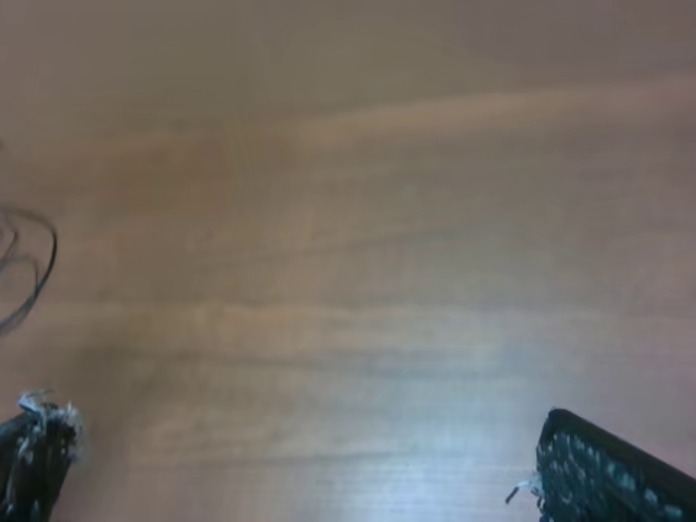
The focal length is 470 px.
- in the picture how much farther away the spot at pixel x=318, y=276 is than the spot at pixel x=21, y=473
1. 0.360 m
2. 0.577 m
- 2
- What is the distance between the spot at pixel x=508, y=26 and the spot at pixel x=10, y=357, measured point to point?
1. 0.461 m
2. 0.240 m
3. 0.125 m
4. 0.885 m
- 4
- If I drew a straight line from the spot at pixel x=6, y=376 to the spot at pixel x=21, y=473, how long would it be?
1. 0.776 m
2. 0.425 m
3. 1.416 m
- 1
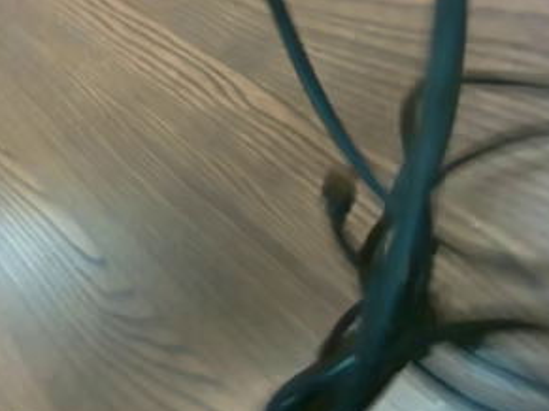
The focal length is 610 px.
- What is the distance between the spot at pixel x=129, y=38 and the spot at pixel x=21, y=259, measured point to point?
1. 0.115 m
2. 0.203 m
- 2
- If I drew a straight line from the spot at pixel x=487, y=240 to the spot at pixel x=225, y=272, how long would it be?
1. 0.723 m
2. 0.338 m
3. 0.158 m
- 3
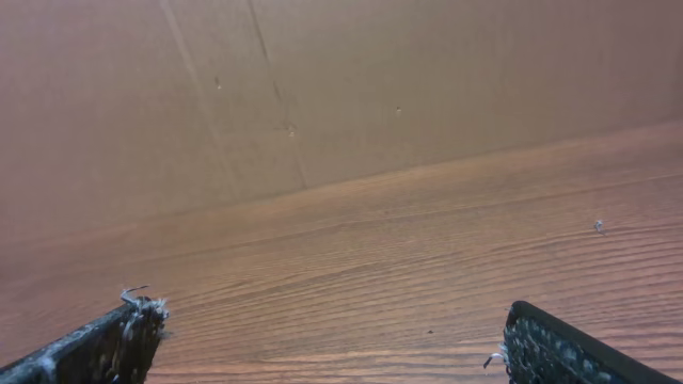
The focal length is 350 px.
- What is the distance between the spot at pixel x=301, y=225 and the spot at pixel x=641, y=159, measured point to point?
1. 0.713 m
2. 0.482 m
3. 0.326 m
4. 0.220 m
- 2
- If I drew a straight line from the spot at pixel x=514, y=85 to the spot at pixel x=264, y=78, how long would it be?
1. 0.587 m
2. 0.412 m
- 2
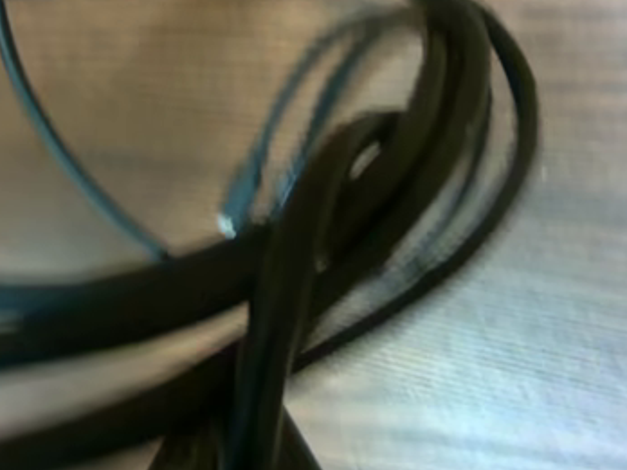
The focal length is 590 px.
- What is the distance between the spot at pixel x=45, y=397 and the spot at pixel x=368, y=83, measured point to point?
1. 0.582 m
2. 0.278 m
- 2
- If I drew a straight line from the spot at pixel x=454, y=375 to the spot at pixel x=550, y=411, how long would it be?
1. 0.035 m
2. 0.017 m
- 1
